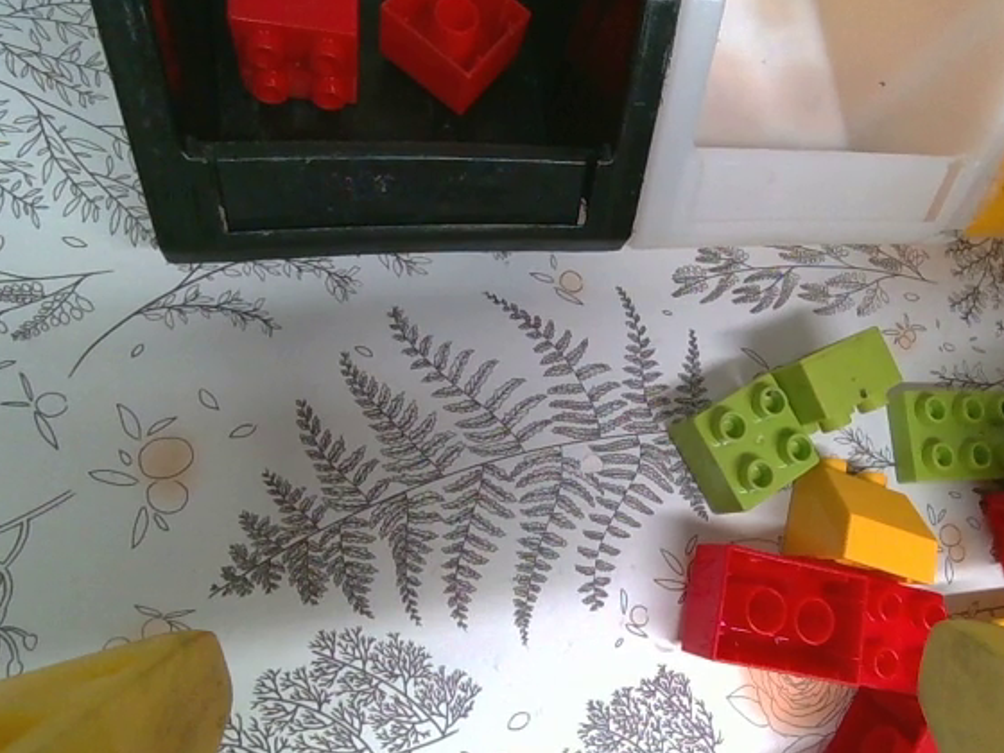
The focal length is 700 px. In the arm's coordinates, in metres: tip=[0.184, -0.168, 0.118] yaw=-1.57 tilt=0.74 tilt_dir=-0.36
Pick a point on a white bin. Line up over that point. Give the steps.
White bin: pixel (847, 106)
Where the gripper would land: (453, 611)
Error right in the picture ≈ 0.146 m
Error up in the picture ≈ 0.182 m
Picture right, in the arm's axes = (cos(yaw), sin(yaw)) = (cos(-1.57), sin(-1.57)) = (0.001, -1.000)
Picture up, in the arm's axes = (-sin(yaw), cos(yaw)) = (1.000, 0.001)
Move = error right · picture right + error up · picture up = 0.146 · (0.001, -1.000) + 0.182 · (1.000, 0.001) = (0.182, -0.146) m
Target = tip + move = (0.184, -0.168) + (0.182, -0.146) = (0.366, -0.314) m
Distance to move = √(0.182² + (-0.146)²) = 0.233 m
Lined up before the move (within 0.02 m)? 0.233 ≥ 0.02, so no
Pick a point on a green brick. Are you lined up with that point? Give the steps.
Green brick: pixel (951, 432)
Where the gripper would land: (453, 611)
Error right in the picture ≈ 0.170 m
Error up in the picture ≈ 0.055 m
Picture right, in the arm's axes = (cos(yaw), sin(yaw)) = (cos(-1.57), sin(-1.57)) = (0.001, -1.000)
Picture up, in the arm's axes = (-sin(yaw), cos(yaw)) = (1.000, 0.001)
Move = error right · picture right + error up · picture up = 0.170 · (0.001, -1.000) + 0.055 · (1.000, 0.001) = (0.055, -0.170) m
Target = tip + move = (0.184, -0.168) + (0.055, -0.170) = (0.239, -0.338) m
Distance to move = √(0.055² + (-0.170)²) = 0.179 m
Lined up (within 0.02 m)? 0.179 ≥ 0.02, so no
